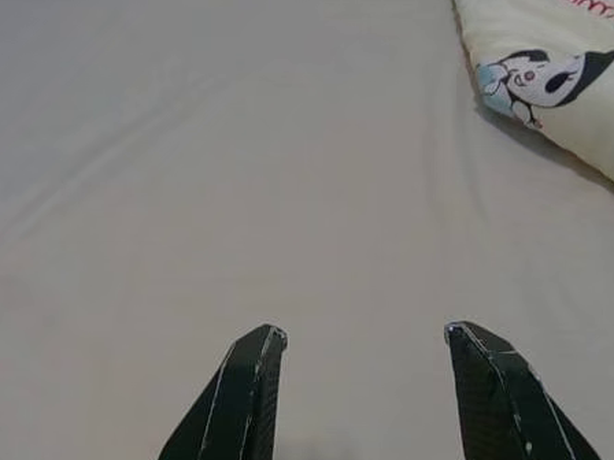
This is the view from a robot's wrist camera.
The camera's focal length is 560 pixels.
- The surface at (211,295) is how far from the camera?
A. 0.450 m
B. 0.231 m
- A.
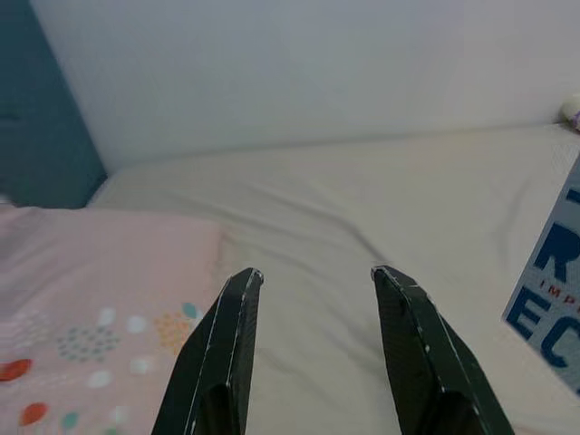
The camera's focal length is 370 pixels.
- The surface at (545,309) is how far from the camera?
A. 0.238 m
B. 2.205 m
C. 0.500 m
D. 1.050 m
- A.
